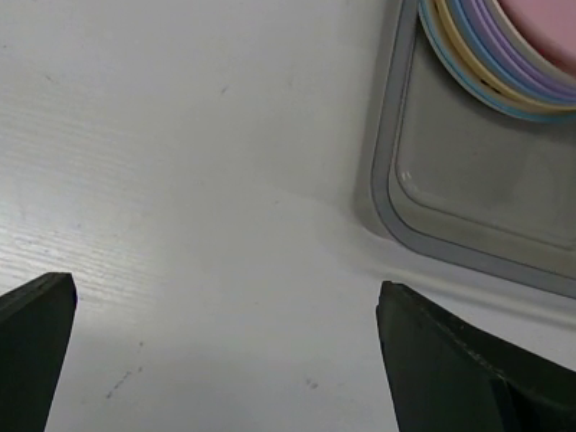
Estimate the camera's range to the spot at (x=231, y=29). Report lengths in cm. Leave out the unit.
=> 40.8
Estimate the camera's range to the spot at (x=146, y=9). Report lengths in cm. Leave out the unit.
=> 38.8
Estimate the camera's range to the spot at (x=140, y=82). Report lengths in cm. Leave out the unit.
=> 37.9
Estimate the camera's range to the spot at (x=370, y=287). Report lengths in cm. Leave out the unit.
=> 41.1
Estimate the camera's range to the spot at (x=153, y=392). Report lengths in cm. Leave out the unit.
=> 34.9
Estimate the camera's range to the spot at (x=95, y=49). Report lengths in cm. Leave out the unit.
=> 37.3
